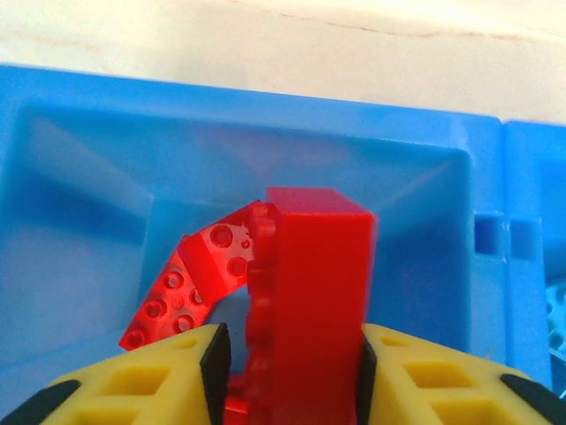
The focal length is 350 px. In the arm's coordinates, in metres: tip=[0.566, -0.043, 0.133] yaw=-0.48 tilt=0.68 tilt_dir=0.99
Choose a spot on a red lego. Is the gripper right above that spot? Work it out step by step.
Red lego: at (309, 274)
Spot straight below the gripper: (289, 341)
Offset right in the image ≈ 0.003 m
Offset up in the image ≈ 0.017 m
Image right, in the arm's axes = (cos(yaw), sin(yaw)) = (cos(-0.48), sin(-0.48)) = (0.887, -0.462)
Image up, in the arm's axes = (-sin(yaw), cos(yaw)) = (0.462, 0.887)
Move = offset right · image right + offset up · image up = 0.003 · (0.887, -0.462) + 0.017 · (0.462, 0.887) = (0.011, 0.014) m
New position = tip + move = (0.566, -0.043) + (0.011, 0.014) = (0.577, -0.029) m
Length of the move = √(0.011² + 0.014²) = 0.018 m
Lined up (within 0.02 m)? 0.018 < 0.02, so yes
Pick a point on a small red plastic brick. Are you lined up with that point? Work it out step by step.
Small red plastic brick: at (215, 254)
Spot straight below the gripper: (289, 341)
Offset right in the image ≈ -0.030 m
Offset up in the image ≈ 0.031 m
Image right, in the arm's axes = (cos(yaw), sin(yaw)) = (cos(-0.48), sin(-0.48)) = (0.887, -0.462)
Image up, in the arm's axes = (-sin(yaw), cos(yaw)) = (0.462, 0.887)
Move = offset right · image right + offset up · image up = -0.030 · (0.887, -0.462) + 0.031 · (0.462, 0.887) = (-0.012, 0.041) m
New position = tip + move = (0.566, -0.043) + (-0.012, 0.041) = (0.554, -0.002) m
Length of the move = √((-0.012)² + 0.041²) = 0.043 m
Lined up (within 0.02 m)? 0.043 ≥ 0.02, so no
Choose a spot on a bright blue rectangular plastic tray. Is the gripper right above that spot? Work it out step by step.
Bright blue rectangular plastic tray: at (117, 166)
Spot straight below the gripper: (289, 341)
Offset right in the image ≈ -0.066 m
Offset up in the image ≈ 0.065 m
Image right, in the arm's axes = (cos(yaw), sin(yaw)) = (cos(-0.48), sin(-0.48)) = (0.887, -0.462)
Image up, in the arm's axes = (-sin(yaw), cos(yaw)) = (0.462, 0.887)
Move = offset right · image right + offset up · image up = -0.066 · (0.887, -0.462) + 0.065 · (0.462, 0.887) = (-0.029, 0.088) m
New position = tip + move = (0.566, -0.043) + (-0.029, 0.088) = (0.537, 0.045) m
Length of the move = √((-0.029)² + 0.088²) = 0.093 m
Lined up (within 0.02 m)? 0.093 ≥ 0.02, so no
